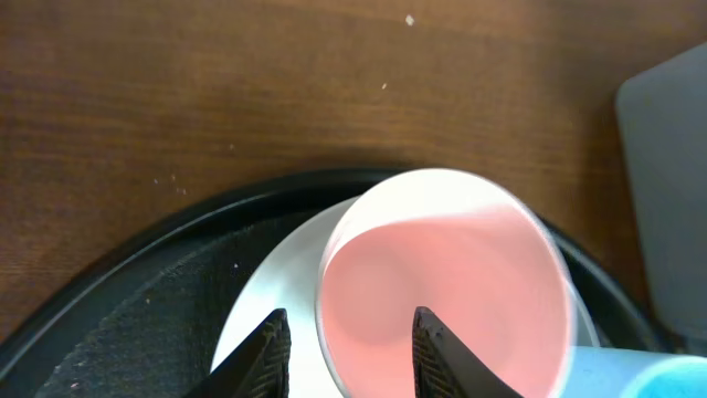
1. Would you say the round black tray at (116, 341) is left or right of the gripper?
Left.
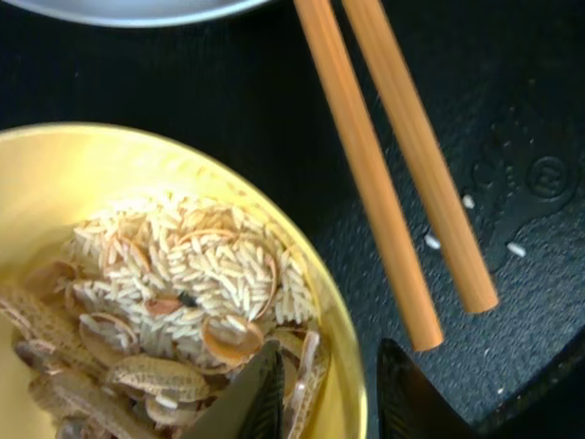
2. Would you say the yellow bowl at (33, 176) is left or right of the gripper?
Left.
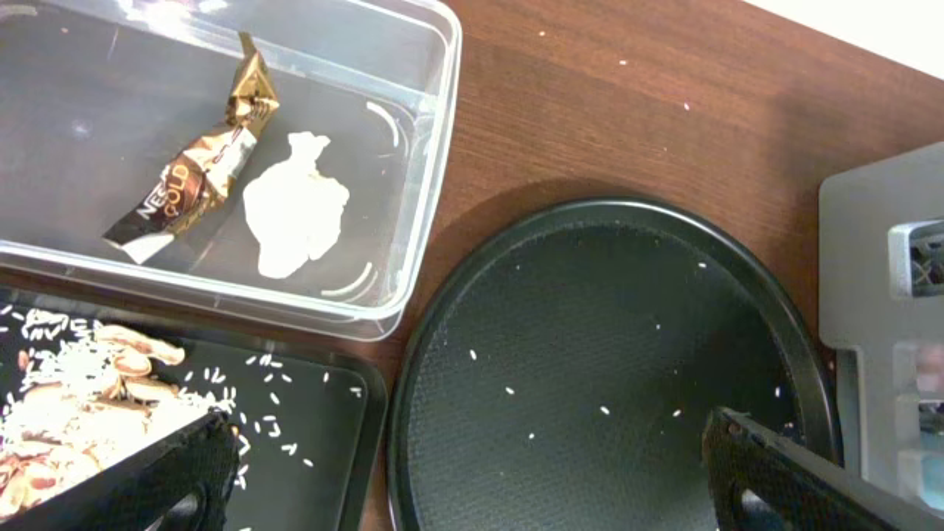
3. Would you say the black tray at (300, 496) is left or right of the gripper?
Left.
